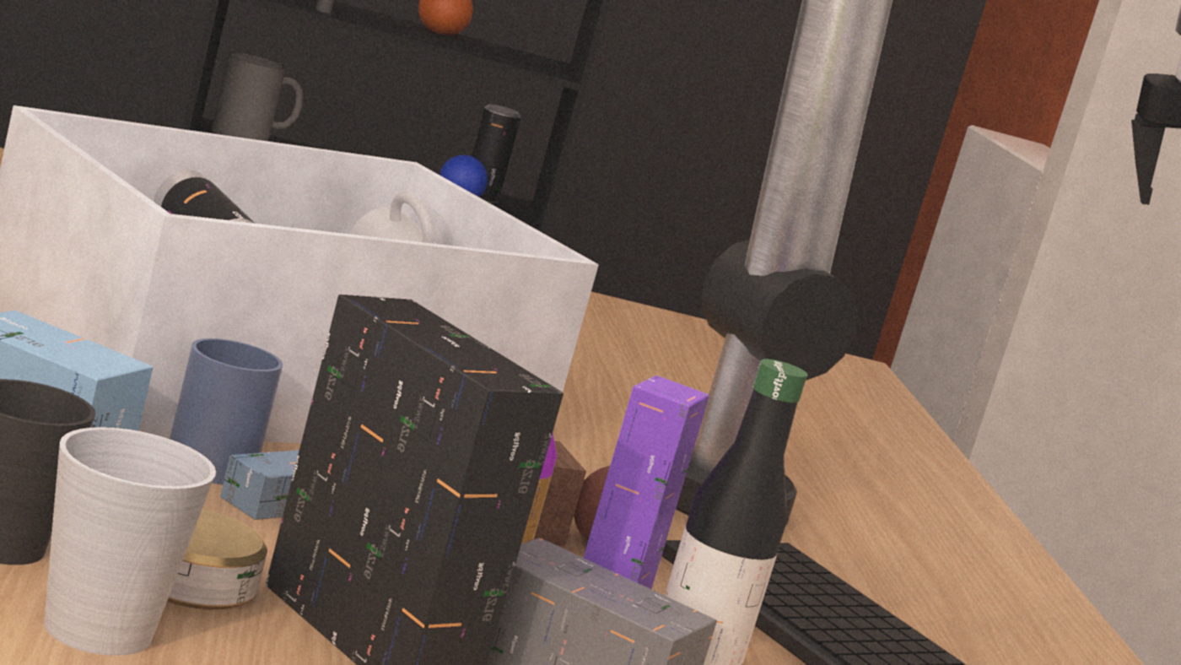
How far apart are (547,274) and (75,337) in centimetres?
41.3

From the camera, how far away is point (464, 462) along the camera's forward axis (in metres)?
1.177

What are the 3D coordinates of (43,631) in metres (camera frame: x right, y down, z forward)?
(-0.312, 0.170, 1.175)

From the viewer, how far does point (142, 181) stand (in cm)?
178.2

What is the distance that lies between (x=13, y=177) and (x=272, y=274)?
287 millimetres

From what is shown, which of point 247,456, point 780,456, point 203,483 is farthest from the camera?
point 247,456

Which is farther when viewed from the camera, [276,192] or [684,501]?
[276,192]

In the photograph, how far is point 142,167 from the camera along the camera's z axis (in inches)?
69.98

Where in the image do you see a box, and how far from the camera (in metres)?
(591,617), 1.244 metres

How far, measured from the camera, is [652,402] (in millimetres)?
1290

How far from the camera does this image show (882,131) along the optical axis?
4.271 metres

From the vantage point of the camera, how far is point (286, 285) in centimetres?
155.5

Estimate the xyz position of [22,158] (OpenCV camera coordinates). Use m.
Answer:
(-0.462, -0.142, 1.678)

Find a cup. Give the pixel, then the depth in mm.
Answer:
[120, 535], 1140 mm

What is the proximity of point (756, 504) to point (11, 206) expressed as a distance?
74.4cm

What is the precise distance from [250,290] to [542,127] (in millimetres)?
2708

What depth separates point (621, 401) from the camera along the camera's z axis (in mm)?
1989

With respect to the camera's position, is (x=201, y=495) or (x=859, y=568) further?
(x=859, y=568)

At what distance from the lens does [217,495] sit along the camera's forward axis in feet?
4.773
